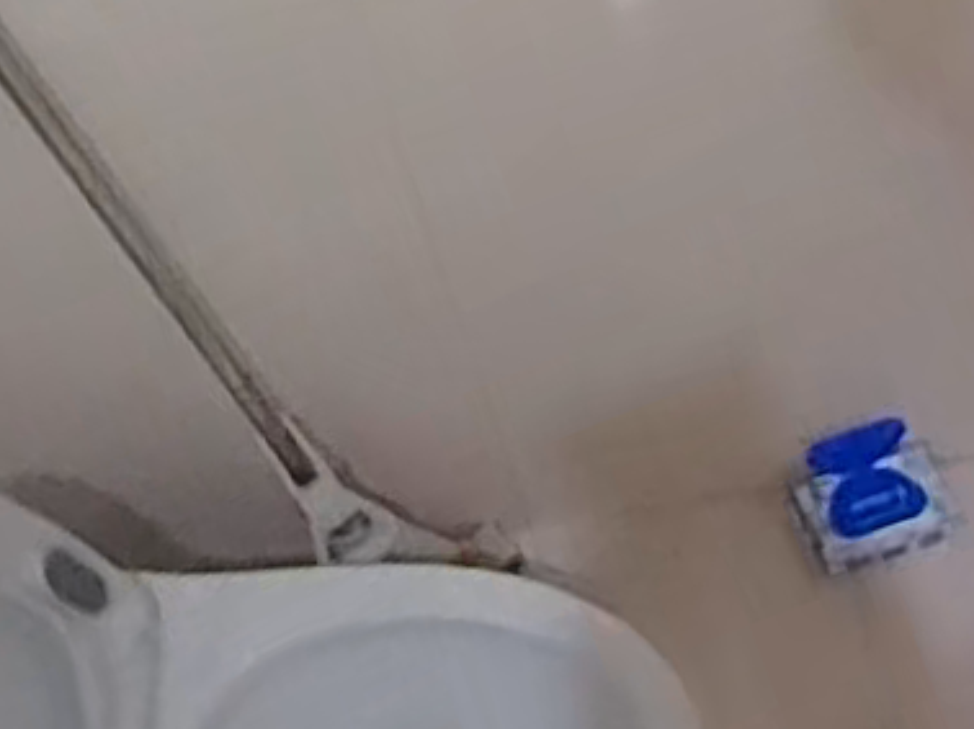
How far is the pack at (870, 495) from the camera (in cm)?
151.4
